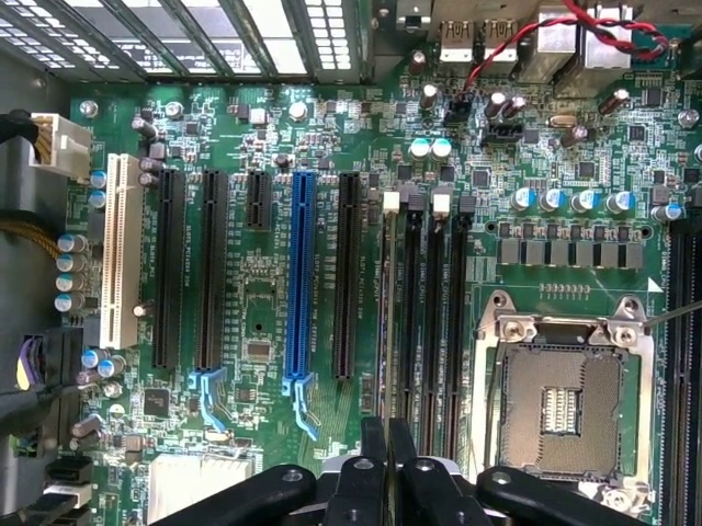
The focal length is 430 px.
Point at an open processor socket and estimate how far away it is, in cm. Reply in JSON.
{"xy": [565, 400], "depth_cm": 18.8}
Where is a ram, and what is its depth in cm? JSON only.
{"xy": [386, 319], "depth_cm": 19.4}
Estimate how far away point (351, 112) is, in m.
0.20
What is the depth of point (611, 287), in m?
0.19
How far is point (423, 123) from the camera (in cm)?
19.5
